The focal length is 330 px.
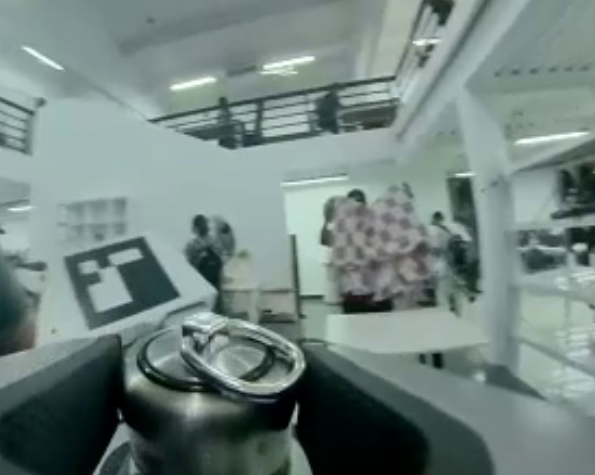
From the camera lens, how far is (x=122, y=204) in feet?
12.268

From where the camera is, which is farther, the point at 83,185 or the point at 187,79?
the point at 187,79

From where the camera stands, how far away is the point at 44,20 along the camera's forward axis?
12.511 ft

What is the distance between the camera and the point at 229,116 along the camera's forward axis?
18.996ft

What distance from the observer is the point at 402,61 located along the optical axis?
4.678 metres

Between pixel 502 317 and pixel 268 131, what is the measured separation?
15.359 feet

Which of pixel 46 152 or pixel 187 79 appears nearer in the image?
pixel 46 152

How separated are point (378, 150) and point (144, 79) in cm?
564.7

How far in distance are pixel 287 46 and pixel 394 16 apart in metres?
2.412

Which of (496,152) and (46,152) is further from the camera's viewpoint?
(46,152)

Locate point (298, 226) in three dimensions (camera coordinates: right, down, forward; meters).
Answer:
(0.025, -0.194, 6.173)

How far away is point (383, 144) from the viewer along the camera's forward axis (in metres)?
5.302

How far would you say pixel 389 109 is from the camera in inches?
216.65

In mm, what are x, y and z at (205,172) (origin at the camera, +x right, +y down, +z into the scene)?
(-1141, -805, 3929)

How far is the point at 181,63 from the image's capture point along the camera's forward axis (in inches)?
249.59

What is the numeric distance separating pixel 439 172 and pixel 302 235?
2.823 m

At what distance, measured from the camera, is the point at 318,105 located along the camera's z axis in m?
5.616
